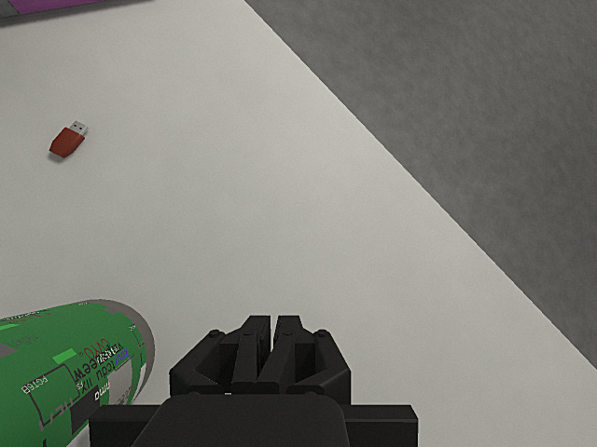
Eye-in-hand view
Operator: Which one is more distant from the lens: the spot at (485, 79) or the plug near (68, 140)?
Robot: spot at (485, 79)
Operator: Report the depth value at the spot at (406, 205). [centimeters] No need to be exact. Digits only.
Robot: 21
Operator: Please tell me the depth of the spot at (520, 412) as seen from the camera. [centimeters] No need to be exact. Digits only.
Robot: 20
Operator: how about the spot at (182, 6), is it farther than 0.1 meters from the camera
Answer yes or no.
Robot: Yes
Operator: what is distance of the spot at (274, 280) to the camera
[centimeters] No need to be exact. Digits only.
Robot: 17
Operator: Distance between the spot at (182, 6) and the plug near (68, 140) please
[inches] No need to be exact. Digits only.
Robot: 5
